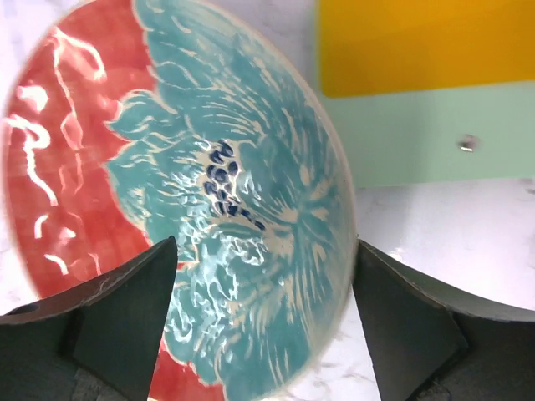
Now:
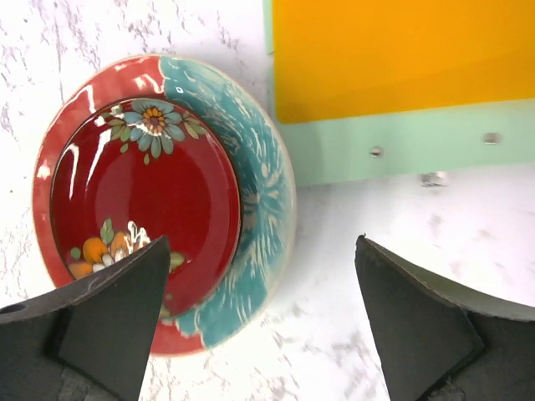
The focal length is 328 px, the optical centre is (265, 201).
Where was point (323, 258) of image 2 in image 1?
hidden
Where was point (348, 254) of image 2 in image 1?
hidden
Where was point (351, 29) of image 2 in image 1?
out of view
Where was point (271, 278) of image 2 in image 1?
[316, 333]
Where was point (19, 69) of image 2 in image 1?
out of view
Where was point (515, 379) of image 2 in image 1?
on the gripper
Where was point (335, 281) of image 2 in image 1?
hidden
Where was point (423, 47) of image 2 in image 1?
out of view
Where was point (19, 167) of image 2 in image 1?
out of view
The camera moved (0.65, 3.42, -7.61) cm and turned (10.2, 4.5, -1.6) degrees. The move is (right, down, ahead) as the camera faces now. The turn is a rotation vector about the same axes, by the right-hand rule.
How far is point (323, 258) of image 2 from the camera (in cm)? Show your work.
In image 1: hidden, so can't triangulate
Estimated depth ≈ 25.1 cm
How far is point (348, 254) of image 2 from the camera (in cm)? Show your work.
In image 1: hidden, so can't triangulate
Estimated depth ≈ 24.6 cm
